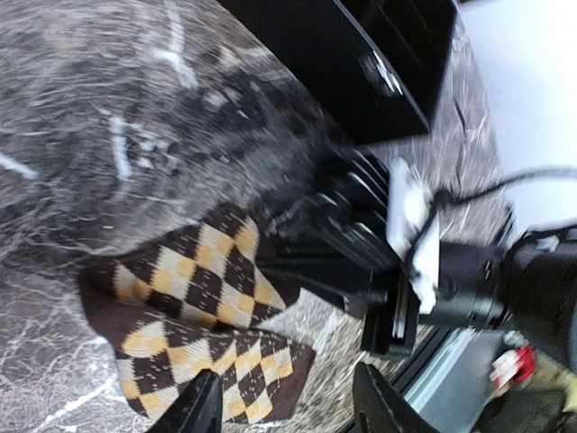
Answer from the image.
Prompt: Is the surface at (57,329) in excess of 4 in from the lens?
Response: yes

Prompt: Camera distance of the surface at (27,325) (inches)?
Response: 5.0 in

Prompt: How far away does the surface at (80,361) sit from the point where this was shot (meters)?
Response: 0.145 m

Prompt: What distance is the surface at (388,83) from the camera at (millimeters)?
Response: 189 mm

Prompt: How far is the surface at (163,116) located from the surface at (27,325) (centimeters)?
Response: 15.0 cm

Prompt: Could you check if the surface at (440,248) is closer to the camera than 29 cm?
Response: yes

